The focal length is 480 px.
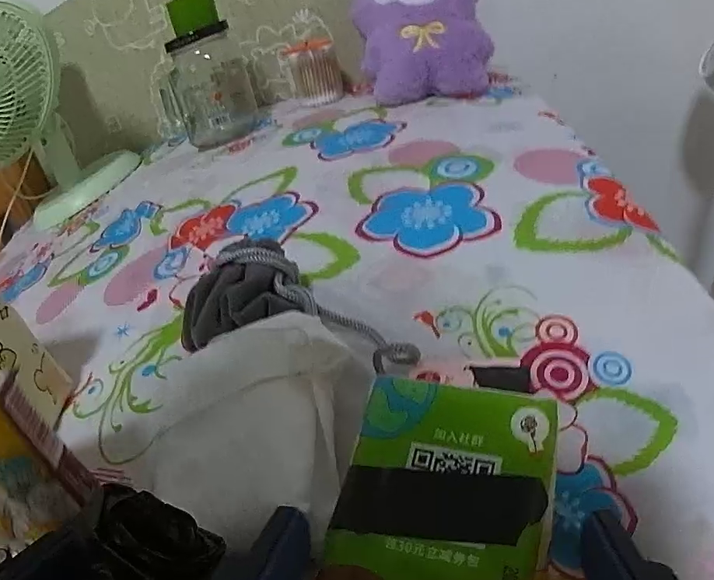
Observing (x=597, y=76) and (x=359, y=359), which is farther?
(x=597, y=76)

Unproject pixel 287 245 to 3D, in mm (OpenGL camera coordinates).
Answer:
(-42, 27, -286)

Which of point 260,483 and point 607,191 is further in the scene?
point 607,191

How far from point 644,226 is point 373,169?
0.191m

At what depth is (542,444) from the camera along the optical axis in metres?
0.109

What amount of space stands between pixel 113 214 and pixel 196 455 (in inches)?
15.45

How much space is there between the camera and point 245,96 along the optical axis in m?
0.516

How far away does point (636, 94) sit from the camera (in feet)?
1.896

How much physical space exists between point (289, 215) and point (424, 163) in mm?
102

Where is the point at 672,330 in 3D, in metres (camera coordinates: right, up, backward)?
(0.129, -0.012, -0.167)

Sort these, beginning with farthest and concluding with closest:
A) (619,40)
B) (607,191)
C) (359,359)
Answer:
(619,40) > (607,191) > (359,359)

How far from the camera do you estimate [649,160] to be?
63.7 cm

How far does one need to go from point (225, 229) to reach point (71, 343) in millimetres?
131

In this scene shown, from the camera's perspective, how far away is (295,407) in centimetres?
15.2

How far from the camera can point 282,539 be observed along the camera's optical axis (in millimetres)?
96

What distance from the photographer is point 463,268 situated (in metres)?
0.228

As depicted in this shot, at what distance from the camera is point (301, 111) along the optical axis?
0.553 m

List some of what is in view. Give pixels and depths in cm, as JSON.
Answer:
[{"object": "green pack", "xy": [448, 522], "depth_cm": 10.2}]
